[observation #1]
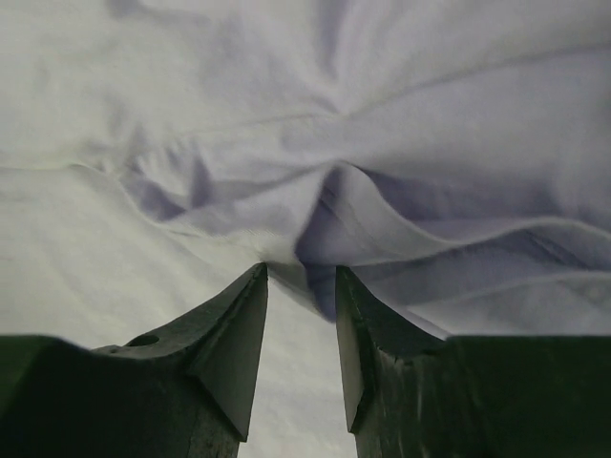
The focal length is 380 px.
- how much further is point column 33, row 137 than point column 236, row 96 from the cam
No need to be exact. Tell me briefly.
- Just about 0.04 m.
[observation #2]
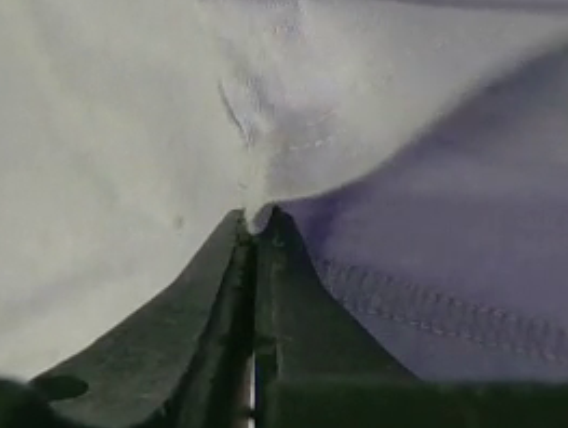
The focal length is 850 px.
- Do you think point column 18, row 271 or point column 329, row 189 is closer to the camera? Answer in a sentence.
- Point column 329, row 189 is closer to the camera.
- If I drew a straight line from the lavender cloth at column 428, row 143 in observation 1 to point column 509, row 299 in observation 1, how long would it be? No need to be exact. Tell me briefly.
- Around 0.07 m.
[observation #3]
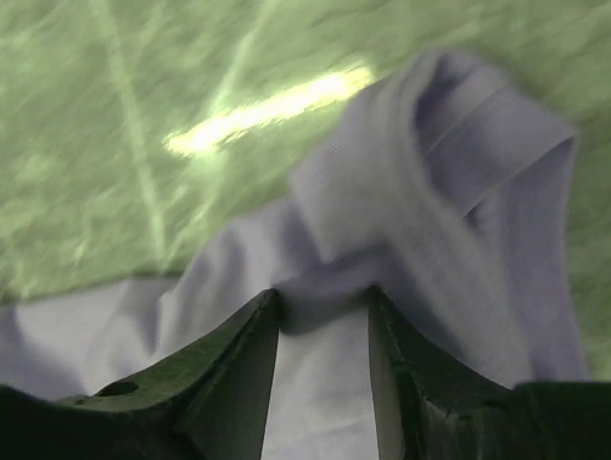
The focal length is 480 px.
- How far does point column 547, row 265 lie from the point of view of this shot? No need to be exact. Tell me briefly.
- Approximately 0.13 m.
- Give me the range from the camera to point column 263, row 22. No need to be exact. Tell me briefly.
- About 0.14 m.
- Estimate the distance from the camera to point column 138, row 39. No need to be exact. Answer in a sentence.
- The depth is 0.15 m.
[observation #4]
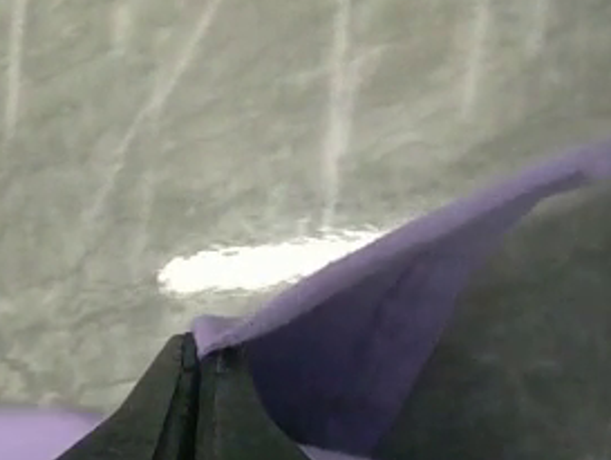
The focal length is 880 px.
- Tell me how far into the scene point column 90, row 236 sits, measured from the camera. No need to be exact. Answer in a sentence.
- It's roughly 0.34 m from the lens.
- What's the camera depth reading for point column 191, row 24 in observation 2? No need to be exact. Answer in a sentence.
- It's roughly 0.22 m from the lens.
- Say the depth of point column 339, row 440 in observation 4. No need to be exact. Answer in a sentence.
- It's about 0.28 m away.
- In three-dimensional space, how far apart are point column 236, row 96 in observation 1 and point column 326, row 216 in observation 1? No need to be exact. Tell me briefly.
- roughly 0.06 m
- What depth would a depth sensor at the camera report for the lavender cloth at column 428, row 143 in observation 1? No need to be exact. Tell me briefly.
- Close to 0.14 m.
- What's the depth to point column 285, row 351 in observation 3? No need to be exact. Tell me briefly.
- 0.17 m.
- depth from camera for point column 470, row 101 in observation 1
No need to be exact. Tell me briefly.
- Close to 0.13 m.
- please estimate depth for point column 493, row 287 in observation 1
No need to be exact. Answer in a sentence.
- I'd say 0.15 m.
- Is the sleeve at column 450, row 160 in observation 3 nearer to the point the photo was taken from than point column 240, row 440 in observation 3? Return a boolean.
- False
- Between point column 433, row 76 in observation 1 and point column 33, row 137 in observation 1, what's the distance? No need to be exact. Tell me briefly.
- Around 0.20 m, point to point.
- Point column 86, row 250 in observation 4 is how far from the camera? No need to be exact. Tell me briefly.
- Maybe 0.34 m.
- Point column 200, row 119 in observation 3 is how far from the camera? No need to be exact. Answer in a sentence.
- It's 0.16 m away.
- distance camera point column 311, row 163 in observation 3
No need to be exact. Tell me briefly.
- Somewhere near 0.14 m.
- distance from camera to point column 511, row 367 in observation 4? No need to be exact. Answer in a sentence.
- That's 0.26 m.
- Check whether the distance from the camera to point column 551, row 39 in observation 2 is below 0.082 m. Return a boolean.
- False
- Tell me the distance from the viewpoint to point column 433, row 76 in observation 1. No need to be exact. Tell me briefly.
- 0.13 m from the camera.
